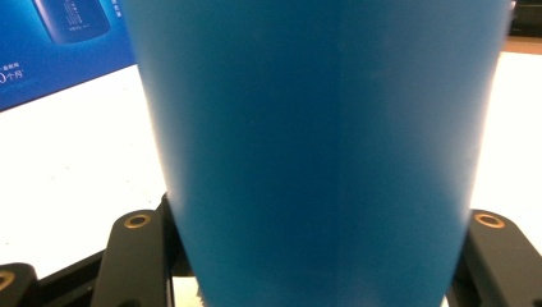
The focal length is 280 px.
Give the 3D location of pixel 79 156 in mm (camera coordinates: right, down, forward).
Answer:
(-143, 3, 208)

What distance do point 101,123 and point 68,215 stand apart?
0.379 feet

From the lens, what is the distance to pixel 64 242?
14.3cm

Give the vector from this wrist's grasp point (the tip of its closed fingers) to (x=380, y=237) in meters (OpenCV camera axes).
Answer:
(0.010, 0.008, -0.065)

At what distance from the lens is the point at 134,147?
209 millimetres

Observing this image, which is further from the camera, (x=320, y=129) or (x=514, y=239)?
(x=514, y=239)

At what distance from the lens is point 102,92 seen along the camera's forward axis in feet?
1.02

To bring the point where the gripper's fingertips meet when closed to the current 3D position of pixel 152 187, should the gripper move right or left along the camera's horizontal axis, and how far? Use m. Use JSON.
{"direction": "left", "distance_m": 0.081}

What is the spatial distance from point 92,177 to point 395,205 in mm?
198

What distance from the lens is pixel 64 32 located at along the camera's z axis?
313 millimetres

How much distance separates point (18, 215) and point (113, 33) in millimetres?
270

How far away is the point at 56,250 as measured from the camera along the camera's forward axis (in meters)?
0.14

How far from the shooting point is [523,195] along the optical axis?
13.8 cm

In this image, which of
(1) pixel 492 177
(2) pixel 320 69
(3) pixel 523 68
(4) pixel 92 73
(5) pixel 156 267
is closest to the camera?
(2) pixel 320 69

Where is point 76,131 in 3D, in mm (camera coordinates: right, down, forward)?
(-170, -19, 242)

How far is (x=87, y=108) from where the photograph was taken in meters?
0.28

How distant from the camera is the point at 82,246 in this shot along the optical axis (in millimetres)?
140

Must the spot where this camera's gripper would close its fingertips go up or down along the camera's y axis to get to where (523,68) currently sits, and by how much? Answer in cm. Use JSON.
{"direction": "up", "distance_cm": 8.4}

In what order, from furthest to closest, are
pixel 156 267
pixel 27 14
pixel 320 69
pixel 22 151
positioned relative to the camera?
pixel 27 14
pixel 22 151
pixel 156 267
pixel 320 69

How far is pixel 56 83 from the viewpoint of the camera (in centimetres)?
32.3

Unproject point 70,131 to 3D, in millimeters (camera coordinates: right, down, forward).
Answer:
(-176, -19, 243)

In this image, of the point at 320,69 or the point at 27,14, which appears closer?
the point at 320,69

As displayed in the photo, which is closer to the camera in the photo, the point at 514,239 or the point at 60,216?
the point at 514,239

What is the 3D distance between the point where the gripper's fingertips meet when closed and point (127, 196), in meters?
0.11

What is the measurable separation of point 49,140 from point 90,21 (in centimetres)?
17.5

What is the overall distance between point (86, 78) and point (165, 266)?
36.9cm

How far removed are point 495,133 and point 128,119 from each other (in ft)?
0.93
